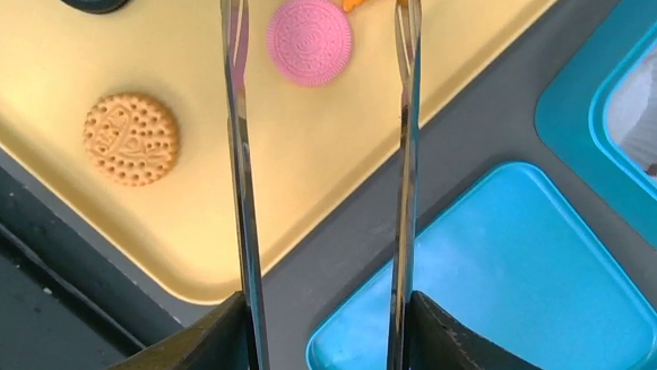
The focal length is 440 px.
An arm moving in from the image's right side grabs the first object it reaches horizontally. Which is it, the blue lid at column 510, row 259 or the pink cookie? Answer: The blue lid.
If a sideways scanning beam hits the pink cookie after the blue lid, is it travelling toward the left or right? Answer: Left.
Is the yellow tray at column 50, row 58 closer to the image's left edge than to its right edge? Answer: Yes.
